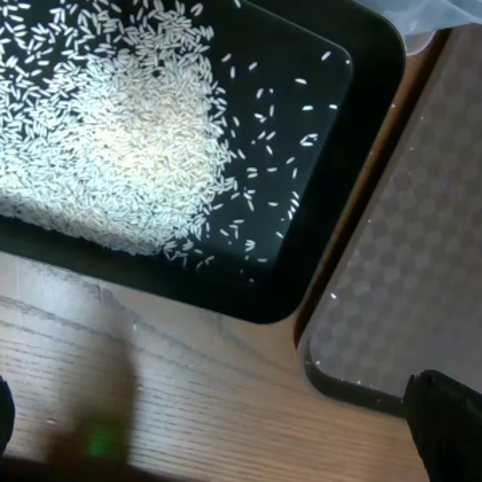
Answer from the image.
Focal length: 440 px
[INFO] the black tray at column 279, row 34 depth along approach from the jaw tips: 218 mm
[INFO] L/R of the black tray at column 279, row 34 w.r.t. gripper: Right
